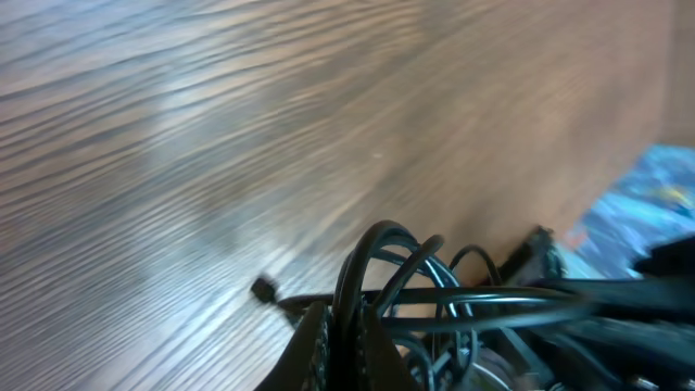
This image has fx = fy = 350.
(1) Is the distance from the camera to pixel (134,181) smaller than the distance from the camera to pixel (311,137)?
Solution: yes
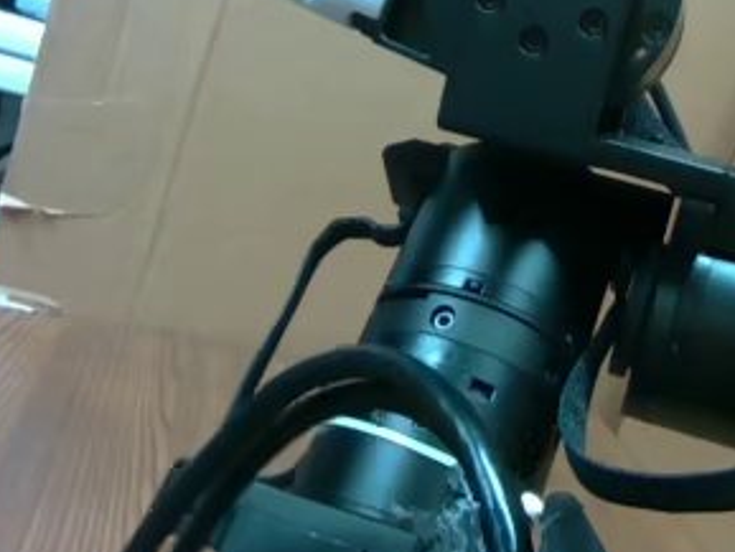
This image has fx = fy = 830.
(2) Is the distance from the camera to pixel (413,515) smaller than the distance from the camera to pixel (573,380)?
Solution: yes
